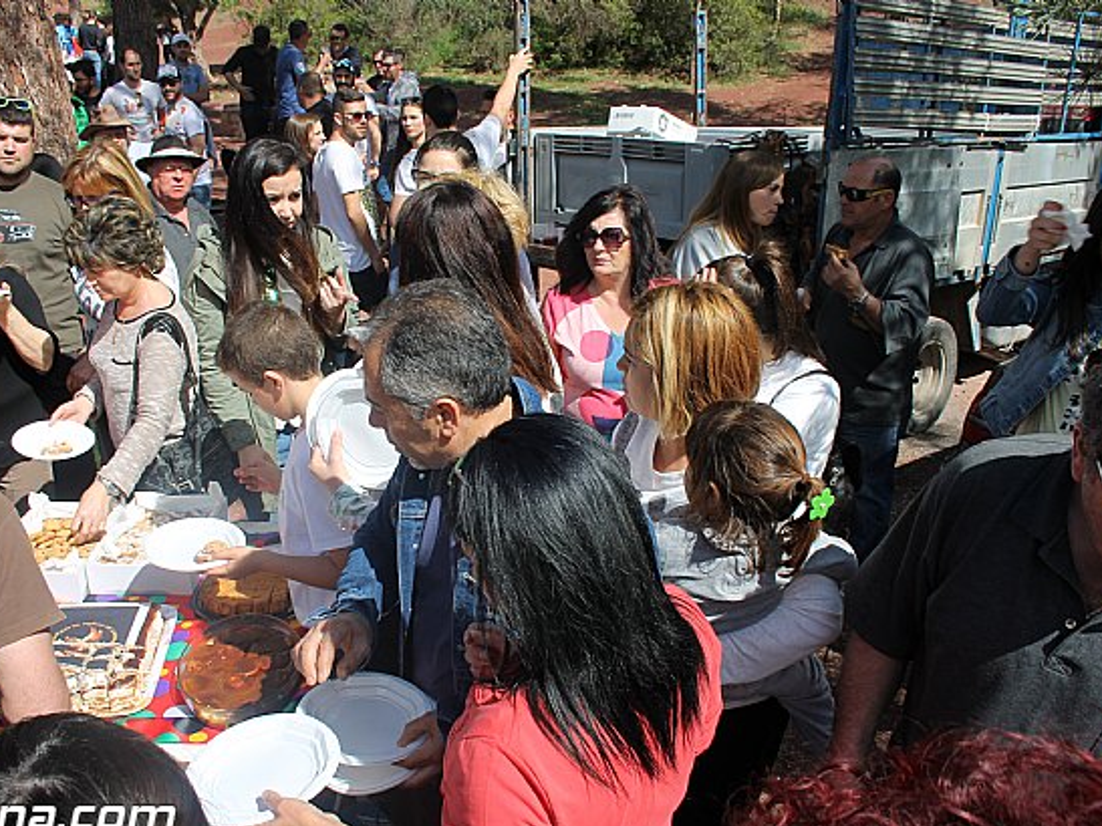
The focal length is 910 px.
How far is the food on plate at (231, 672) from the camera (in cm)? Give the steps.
Opposite edges: (177, 681), (301, 681)
Actual size ≈ 32.5 cm
Size in the image = 301 − 177 = 124 px
Depth = focal length × actual size ÷ size in the image = 910 × 32.5 ÷ 124 = 238.5 cm
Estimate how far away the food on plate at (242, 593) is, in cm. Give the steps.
Opposite edges: (194, 597), (290, 594)
Actual size ≈ 29.0 cm
Size in the image = √((290 − 194)² + (597 − 594)²) = 96 px
Depth = focal length × actual size ÷ size in the image = 910 × 29.0 ÷ 96 = 274.9 cm
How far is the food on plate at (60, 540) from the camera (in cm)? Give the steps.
Opposite edges: (31, 544), (90, 544)
Actual size ≈ 18.8 cm
Size in the image = 90 − 31 = 59 px
Depth = focal length × actual size ÷ size in the image = 910 × 18.8 ÷ 59 = 290.0 cm
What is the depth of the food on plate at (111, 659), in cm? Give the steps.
Opposite edges: (52, 640), (169, 640)
Actual size ≈ 31.4 cm
Size in the image = 169 − 52 = 117 px
Depth = focal length × actual size ÷ size in the image = 910 × 31.4 ÷ 117 = 244.2 cm
